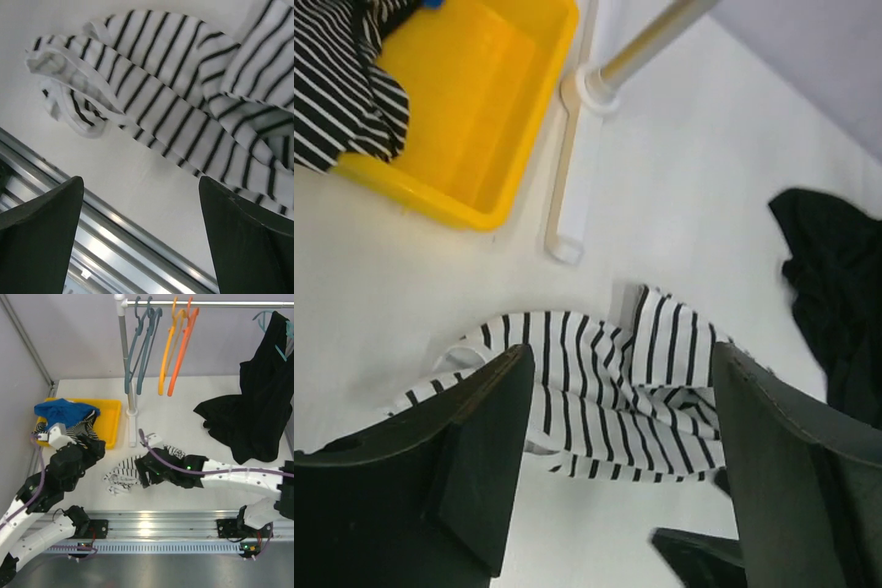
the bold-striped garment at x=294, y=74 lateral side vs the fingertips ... left
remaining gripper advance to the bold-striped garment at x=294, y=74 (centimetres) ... 16.7
